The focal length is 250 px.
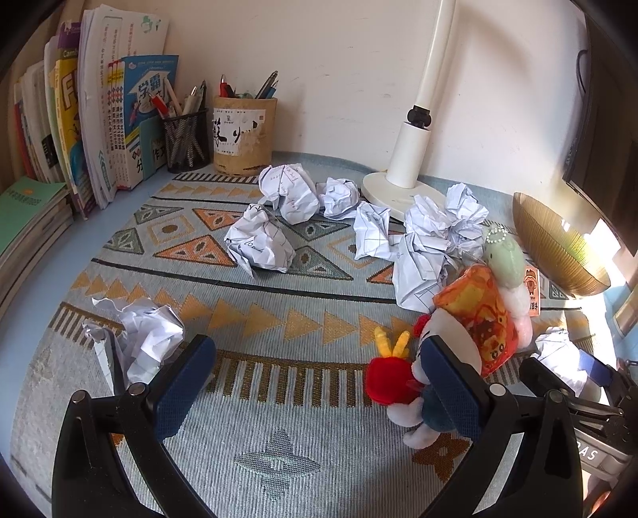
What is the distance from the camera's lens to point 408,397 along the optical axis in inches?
4.45

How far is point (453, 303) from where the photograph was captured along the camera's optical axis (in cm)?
14.8

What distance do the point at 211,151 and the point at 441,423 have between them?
0.47 metres

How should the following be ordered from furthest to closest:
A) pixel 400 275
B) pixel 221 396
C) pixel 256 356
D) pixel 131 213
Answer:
pixel 131 213 > pixel 400 275 > pixel 256 356 > pixel 221 396

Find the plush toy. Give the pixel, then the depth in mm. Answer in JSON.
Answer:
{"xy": [459, 339], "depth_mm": 127}

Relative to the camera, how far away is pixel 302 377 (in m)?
0.14

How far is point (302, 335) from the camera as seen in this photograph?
6.39 inches

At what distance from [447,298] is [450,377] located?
87 mm

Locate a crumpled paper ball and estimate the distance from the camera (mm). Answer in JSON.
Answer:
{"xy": [148, 339], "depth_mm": 101}

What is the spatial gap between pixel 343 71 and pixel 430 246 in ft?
1.06

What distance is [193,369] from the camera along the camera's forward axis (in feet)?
0.27

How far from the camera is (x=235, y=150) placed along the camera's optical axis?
0.31m

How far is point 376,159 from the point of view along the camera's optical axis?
1.320 feet

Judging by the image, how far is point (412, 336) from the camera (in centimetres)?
17.2

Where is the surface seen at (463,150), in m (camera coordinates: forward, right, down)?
(0.370, 0.283, -0.222)

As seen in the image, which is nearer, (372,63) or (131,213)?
(131,213)

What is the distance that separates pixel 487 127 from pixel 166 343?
55.3 centimetres

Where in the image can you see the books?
(80, 120)

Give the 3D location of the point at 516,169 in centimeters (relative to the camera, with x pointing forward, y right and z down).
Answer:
(37.1, 43.7, -21.1)

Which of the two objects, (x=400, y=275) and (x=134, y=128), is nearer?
(x=400, y=275)
